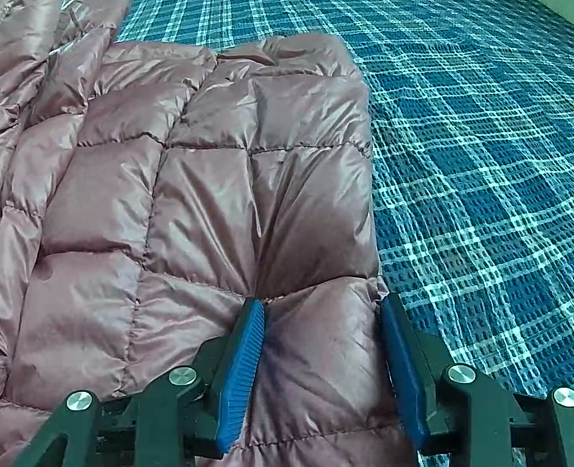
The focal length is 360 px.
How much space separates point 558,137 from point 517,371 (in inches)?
7.20

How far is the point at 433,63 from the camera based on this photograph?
262 millimetres

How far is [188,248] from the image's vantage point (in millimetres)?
127

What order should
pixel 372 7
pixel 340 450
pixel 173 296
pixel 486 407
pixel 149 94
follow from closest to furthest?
pixel 486 407 → pixel 340 450 → pixel 173 296 → pixel 149 94 → pixel 372 7

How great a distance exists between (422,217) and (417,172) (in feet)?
0.10

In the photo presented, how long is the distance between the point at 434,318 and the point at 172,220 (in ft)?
0.35

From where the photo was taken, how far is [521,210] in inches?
6.29

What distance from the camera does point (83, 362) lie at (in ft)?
0.33

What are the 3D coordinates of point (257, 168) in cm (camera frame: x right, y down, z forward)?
(-1.3, -2.7, 14.9)

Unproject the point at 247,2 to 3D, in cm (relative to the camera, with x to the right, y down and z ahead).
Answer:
(-5.8, -29.2, 39.4)

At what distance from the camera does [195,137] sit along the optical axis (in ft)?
0.52

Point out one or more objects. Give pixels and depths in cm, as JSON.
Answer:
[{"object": "jacket", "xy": [112, 207], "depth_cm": 13.0}]

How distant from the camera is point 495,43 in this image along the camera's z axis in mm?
299

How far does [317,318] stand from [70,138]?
5.59 inches

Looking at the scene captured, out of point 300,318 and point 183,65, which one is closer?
point 300,318

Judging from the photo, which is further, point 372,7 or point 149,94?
point 372,7

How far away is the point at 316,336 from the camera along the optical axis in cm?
10.2

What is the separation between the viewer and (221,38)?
312 mm
